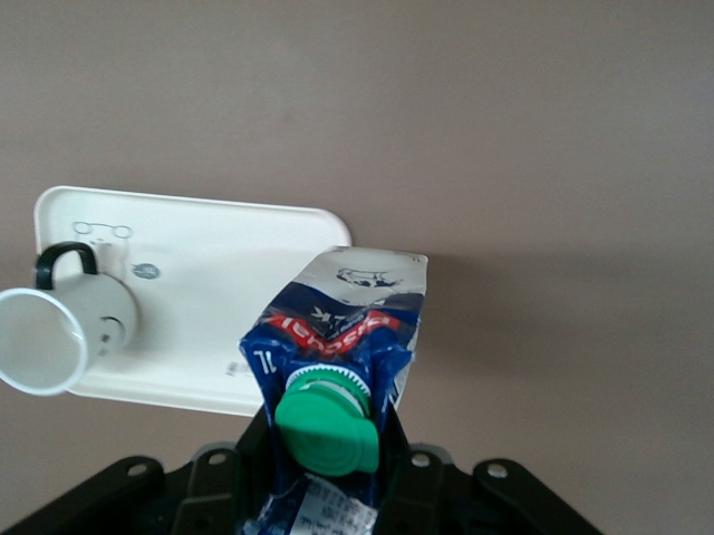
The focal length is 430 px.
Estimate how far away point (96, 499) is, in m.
0.099
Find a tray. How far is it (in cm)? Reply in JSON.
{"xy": [202, 264], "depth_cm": 42.5}
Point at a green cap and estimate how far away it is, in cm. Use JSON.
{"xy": [328, 431], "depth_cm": 12.7}
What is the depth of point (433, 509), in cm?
9.3
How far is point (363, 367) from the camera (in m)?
0.135
